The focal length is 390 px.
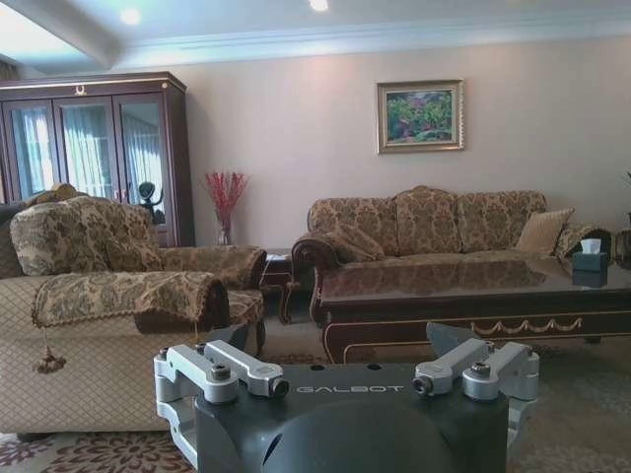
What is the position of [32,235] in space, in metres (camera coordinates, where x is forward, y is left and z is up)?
(1.435, 1.063, 0.027)

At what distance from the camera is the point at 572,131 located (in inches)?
139.17

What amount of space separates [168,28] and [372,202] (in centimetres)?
235.2

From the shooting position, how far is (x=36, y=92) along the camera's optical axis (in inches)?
126.95

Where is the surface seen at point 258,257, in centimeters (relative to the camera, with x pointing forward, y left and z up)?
(227.4, 34.2, -9.1)

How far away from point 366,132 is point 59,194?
8.466ft

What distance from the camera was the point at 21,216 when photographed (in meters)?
1.464

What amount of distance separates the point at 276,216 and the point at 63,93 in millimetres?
2066

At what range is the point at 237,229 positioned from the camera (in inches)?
146.73

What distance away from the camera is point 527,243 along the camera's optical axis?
310.1 centimetres

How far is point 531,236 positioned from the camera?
3.090 metres

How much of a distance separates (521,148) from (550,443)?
113.84 inches

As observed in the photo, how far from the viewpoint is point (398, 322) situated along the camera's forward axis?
62.92 inches

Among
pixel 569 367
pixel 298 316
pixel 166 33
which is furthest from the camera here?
pixel 166 33

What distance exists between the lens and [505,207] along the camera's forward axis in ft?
10.845

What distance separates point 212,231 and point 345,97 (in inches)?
69.98

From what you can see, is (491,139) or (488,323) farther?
(491,139)

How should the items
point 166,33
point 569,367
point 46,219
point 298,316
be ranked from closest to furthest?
1. point 46,219
2. point 569,367
3. point 298,316
4. point 166,33

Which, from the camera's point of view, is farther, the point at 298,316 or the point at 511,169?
the point at 511,169

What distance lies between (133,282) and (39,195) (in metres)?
0.738

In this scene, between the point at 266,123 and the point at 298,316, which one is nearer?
the point at 298,316

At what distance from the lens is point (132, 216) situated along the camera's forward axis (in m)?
2.118

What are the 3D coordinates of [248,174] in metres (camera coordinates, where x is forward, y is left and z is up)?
(3.681, 0.647, 0.636)
